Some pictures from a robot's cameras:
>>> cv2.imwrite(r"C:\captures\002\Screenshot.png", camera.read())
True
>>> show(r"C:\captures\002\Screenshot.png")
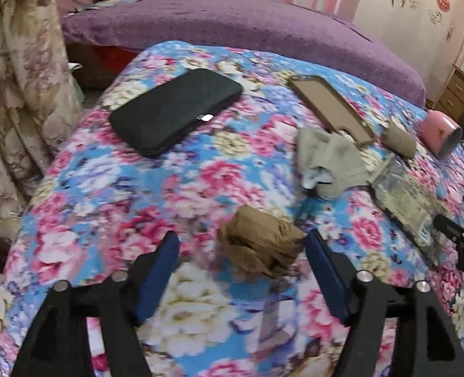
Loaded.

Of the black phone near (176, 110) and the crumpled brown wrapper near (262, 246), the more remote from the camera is the black phone.
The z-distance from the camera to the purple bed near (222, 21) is 70 cm.
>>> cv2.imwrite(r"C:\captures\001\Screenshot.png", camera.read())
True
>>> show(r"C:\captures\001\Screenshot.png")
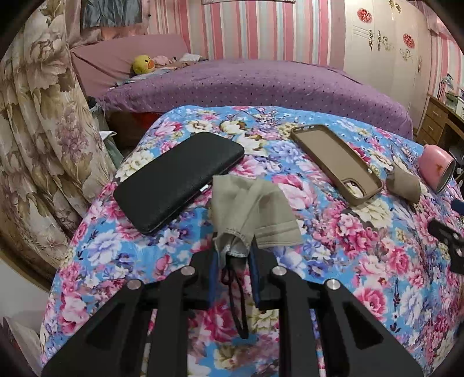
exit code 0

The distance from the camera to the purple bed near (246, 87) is 74 cm.
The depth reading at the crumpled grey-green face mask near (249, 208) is 12 cm.
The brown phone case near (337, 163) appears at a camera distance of 20 cm.
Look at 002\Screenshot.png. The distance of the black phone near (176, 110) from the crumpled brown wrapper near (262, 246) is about 16 cm.
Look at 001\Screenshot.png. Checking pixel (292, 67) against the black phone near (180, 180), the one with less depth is the black phone near (180, 180).
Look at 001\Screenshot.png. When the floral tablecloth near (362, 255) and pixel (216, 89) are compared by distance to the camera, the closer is the floral tablecloth near (362, 255).
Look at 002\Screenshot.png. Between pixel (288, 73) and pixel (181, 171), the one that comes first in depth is pixel (181, 171).
